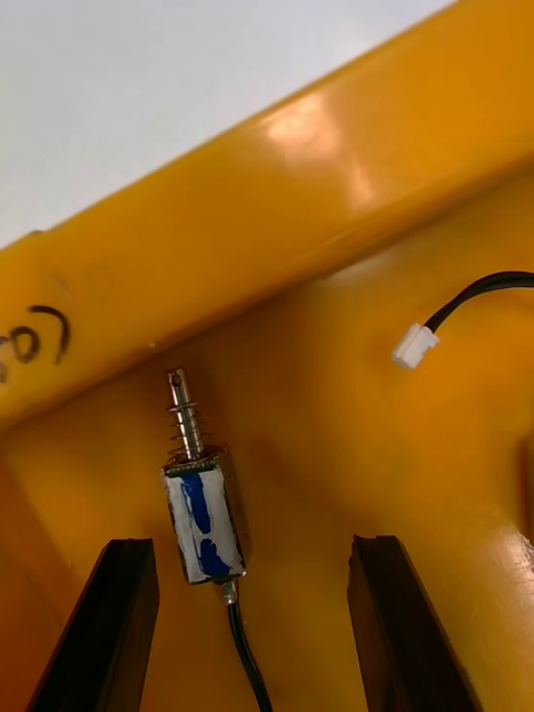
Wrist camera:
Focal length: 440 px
the surface at (85, 116) observed depth: 10.7 centimeters
closest between the handwriting at (33, 339) and the surface at (315, 467): The handwriting at (33, 339)
the surface at (244, 25) distance from the surface at (109, 401): 10.0 centimeters
depth reading for the surface at (322, 507): 11.9 centimeters
